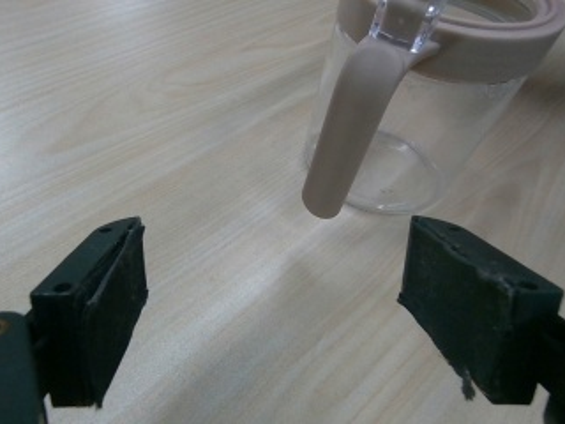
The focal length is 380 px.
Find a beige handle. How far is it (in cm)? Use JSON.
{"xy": [378, 62], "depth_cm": 11.5}
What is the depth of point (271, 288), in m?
0.162
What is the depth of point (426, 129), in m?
0.152
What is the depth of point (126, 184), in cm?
19.3
